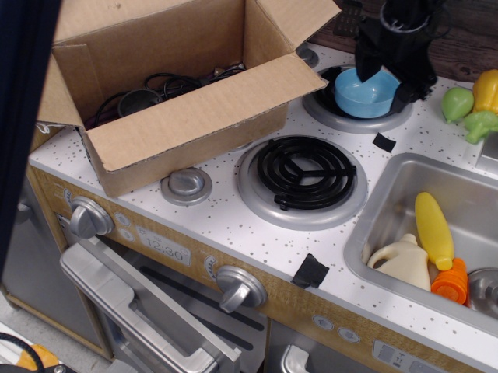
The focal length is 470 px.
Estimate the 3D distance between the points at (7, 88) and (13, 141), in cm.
1.8
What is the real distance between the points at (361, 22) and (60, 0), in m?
0.38
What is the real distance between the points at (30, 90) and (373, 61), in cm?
42.0
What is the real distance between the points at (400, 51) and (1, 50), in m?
0.37
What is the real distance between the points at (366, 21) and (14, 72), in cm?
39.6
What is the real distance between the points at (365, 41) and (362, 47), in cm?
0.7
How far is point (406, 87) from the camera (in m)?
0.45
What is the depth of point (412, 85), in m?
0.45
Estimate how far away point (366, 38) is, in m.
0.47
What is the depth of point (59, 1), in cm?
14.3
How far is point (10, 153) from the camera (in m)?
0.15
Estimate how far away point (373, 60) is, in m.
0.50
